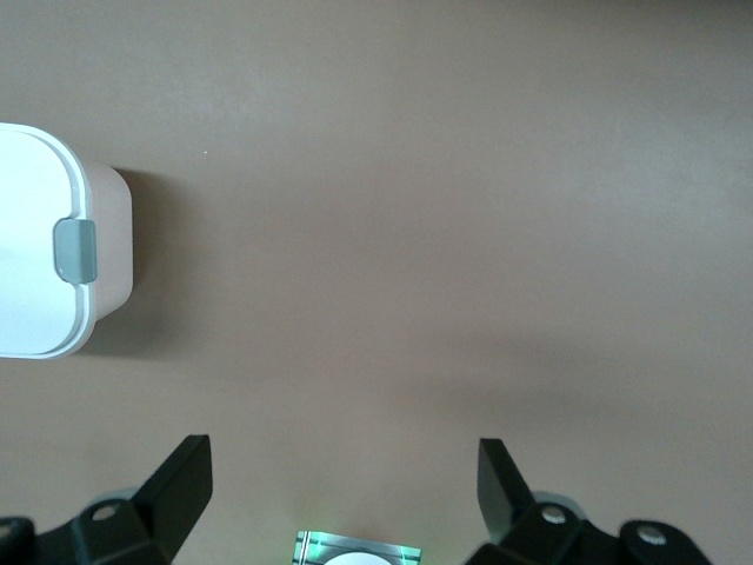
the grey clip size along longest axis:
6.8 centimetres
